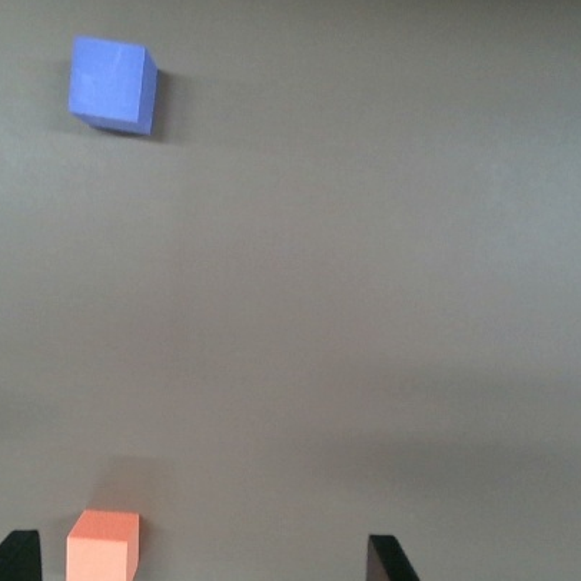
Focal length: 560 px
The horizontal offset in the image from the tool tip to the blue block at <113, 75> is 9.5 cm to the left.
Along the tool axis, the blue block at <113, 75> sits beyond the tool tip by 32.2 cm.
The sideways correction needed to align the end effector with the orange block at <103, 540> is 12.5 cm to the left.
